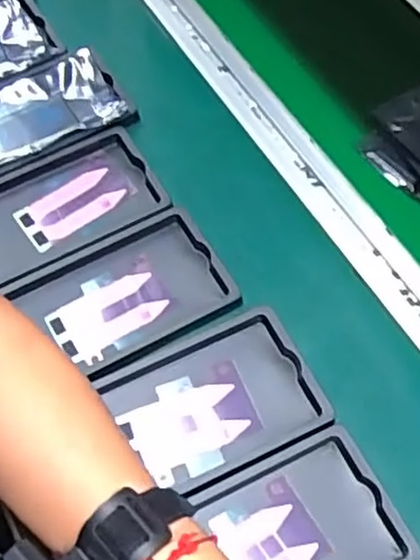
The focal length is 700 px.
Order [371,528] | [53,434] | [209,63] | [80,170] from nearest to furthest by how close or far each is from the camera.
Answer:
1. [53,434]
2. [371,528]
3. [80,170]
4. [209,63]

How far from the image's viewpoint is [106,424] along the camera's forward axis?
379mm

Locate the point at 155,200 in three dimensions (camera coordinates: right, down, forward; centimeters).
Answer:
(-4.2, -6.1, 53.4)

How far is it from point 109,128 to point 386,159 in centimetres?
22.4

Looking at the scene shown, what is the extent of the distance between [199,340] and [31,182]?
19.2 centimetres

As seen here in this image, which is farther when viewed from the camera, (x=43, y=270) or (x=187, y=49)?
(x=187, y=49)

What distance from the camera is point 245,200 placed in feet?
1.88

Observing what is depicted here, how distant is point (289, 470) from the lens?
1.468 ft

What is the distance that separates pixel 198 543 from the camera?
0.34m

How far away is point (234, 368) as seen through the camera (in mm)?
484

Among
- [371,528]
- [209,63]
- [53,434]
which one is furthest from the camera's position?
[209,63]

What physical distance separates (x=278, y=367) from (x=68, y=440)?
0.17 metres

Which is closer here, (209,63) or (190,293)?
(190,293)

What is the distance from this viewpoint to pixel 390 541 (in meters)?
0.43

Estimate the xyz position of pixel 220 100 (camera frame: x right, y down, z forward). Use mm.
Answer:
(9, -156, 608)

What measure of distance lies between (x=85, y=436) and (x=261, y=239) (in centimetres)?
23.9

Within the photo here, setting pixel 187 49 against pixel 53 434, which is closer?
pixel 53 434

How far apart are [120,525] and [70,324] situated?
18.7 centimetres

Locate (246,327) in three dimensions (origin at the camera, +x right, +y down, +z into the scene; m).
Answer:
(0.025, 0.033, 0.491)

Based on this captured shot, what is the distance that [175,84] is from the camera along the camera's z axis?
641 mm

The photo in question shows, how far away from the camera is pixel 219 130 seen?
1.989 ft

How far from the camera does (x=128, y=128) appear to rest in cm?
57.5

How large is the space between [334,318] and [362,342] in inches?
1.05
